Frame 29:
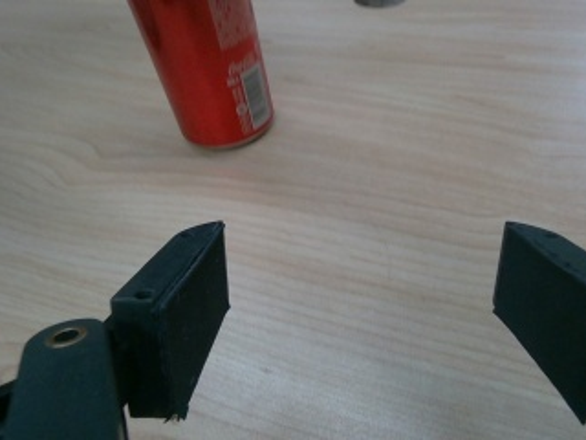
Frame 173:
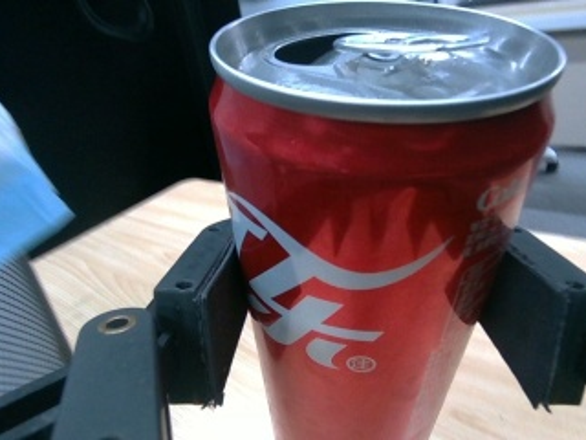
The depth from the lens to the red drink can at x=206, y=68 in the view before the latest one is 196 millimeters.
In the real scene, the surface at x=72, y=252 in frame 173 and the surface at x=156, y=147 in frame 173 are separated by 1108 millimeters, point to point.
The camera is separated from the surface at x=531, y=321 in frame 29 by 82 millimeters.
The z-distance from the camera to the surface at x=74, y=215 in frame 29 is 217 millimeters.
